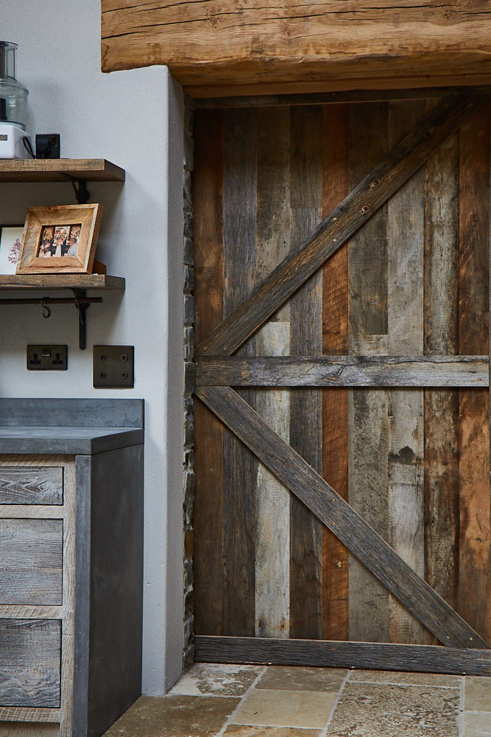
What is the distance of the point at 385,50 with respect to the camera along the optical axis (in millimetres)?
2691

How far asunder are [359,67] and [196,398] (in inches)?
50.3

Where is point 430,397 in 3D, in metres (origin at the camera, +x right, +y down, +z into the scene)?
(0.65, 0.10, 3.01)

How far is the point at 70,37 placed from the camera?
9.44ft

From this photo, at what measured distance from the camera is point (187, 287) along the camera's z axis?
3066 millimetres

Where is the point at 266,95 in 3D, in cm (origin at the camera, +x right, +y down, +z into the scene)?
(7, -97, 305)

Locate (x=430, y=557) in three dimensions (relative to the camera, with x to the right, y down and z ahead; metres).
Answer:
(0.65, 0.67, 3.03)

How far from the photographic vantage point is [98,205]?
2741 mm

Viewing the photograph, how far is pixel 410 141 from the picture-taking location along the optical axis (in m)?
3.00

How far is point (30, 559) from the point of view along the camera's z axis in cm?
241

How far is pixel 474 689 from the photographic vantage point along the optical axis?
2.82 meters

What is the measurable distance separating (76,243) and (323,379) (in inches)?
38.9

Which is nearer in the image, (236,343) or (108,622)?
(108,622)

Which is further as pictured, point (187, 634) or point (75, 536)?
point (187, 634)

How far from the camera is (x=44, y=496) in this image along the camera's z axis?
7.88 ft

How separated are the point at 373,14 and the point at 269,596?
2.02 m

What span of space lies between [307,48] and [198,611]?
2.00m

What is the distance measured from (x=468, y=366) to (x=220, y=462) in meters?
0.95

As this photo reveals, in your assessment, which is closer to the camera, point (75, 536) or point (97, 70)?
point (75, 536)

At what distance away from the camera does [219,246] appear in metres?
3.15

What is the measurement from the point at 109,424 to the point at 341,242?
104 centimetres
